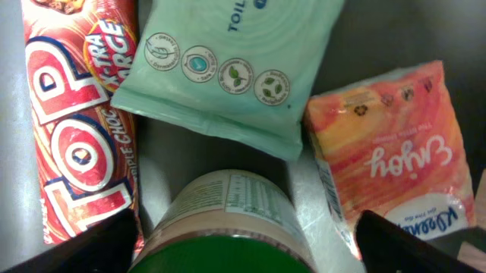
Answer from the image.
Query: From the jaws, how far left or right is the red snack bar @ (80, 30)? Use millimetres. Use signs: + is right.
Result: -66
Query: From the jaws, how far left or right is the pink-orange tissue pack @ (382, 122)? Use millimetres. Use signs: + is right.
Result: 53
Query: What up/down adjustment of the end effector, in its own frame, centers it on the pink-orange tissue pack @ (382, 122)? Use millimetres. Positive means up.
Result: 36
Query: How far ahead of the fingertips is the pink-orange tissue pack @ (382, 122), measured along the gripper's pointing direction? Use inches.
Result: 0.6
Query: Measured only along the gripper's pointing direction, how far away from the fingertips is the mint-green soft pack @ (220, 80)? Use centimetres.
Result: 3.0
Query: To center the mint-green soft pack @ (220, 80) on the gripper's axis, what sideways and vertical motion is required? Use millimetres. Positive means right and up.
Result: (-9, 49)
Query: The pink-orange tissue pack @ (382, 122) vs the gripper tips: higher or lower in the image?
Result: higher
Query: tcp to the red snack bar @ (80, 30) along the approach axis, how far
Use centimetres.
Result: 3.8
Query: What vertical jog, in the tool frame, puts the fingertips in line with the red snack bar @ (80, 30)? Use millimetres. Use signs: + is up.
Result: 67
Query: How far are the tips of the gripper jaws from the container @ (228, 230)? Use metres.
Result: 0.030
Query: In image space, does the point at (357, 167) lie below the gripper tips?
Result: no
